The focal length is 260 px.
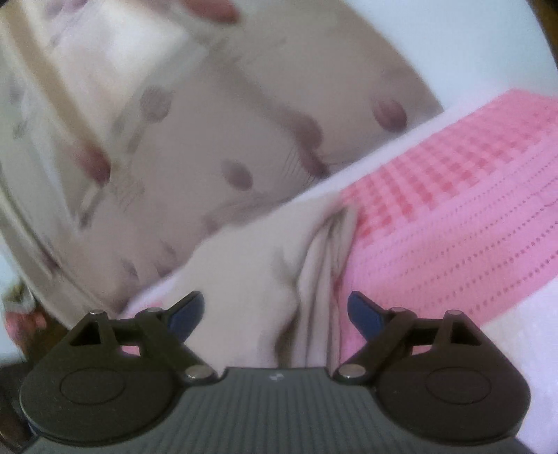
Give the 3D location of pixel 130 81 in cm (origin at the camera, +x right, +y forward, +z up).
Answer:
(-30.2, 39.7, 31.6)

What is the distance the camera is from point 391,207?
26.2 centimetres

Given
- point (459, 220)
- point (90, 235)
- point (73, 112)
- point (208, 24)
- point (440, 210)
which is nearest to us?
point (459, 220)

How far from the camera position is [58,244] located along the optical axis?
0.636 meters

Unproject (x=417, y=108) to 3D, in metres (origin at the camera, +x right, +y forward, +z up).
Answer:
(0.239, 0.360, 0.220)

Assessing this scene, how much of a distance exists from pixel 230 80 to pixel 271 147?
0.144 m

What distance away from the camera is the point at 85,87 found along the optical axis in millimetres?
393

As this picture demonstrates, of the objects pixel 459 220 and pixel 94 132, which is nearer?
pixel 459 220

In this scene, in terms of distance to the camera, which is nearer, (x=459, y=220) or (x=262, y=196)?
(x=459, y=220)

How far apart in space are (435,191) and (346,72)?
0.249 m

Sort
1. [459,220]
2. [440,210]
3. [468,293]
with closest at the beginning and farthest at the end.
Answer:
[468,293]
[459,220]
[440,210]

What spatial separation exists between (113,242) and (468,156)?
2.780 ft

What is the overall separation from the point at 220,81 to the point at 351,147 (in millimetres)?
257

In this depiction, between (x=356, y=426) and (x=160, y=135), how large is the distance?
1.811 feet

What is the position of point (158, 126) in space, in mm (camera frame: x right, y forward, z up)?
(-245, 454, 222)

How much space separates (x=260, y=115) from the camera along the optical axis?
0.419 m

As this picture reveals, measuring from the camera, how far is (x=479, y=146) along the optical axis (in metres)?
0.223

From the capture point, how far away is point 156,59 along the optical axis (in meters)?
0.369

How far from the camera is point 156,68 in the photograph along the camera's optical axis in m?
0.380

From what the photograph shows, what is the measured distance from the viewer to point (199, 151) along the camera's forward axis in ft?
1.568

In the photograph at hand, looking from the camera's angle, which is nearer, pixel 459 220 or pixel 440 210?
pixel 459 220

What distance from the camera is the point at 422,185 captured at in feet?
0.822

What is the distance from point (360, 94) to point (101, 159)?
544 mm
